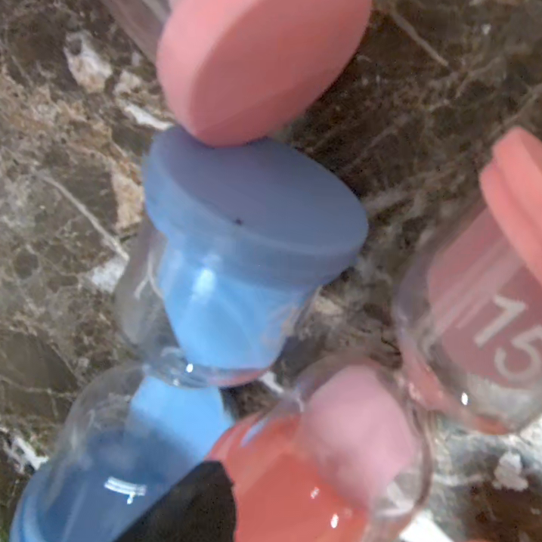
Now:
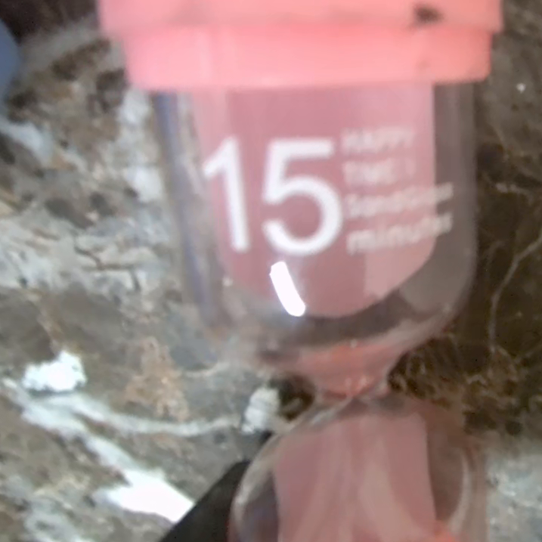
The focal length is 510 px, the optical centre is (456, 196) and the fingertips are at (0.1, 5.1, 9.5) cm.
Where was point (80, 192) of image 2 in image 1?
[386, 299]
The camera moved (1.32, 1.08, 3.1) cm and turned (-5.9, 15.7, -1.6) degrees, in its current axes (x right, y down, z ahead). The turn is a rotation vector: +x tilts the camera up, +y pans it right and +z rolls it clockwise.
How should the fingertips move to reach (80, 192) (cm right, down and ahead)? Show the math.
Match in image 1: (386, 299)
Lens distortion: small
Without the rotation = (386, 299) rotated by (5.9, -15.7, 1.6) degrees = (234, 247)
Shift in x = 234 - 80 = 154 px
Pixels from centre = 234 - 456 = -222 px
Depth = (focal length * move right - pixels from centre * move ahead) / shift = (510 * 1.32 - (-222) * 3.1) / 154 = (673.2 - (-688.2)) / 154 = 1361.4 / 154 = 8.8 cm
Right of the camera = (x - centre x) * depth / focal length = (80 - 456) * 8.8 / 510 = -6.5 cm
Down from the camera = (y - centre y) * depth / focal length = (192 - 196) * 8.8 / 510 = -0.1 cm
From the fingertips = (right, down, depth) - fingertips = (-6.5, -0.1, 8.8) - (0.1, 5.1, 9.5) = (-6.6, -5.2, -0.7) cm
Between the fingers? no
